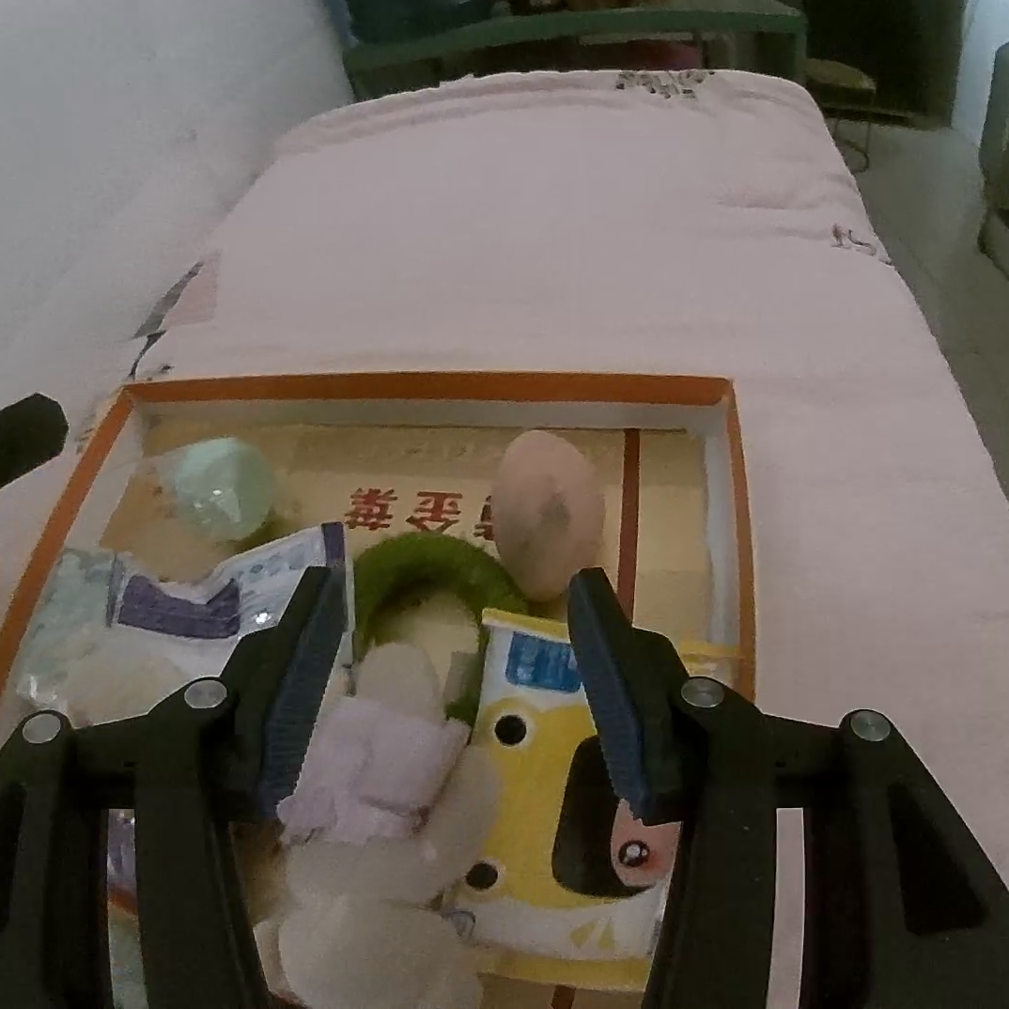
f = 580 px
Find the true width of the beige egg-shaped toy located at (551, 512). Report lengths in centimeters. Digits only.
3.7
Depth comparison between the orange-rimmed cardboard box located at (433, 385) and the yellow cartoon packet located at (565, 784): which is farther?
orange-rimmed cardboard box
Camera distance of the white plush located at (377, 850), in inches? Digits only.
4.2
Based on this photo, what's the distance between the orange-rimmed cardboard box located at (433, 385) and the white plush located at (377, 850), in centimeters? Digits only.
17.1
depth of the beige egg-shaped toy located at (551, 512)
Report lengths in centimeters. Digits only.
17.7
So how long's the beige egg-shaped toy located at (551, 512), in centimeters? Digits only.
5.6
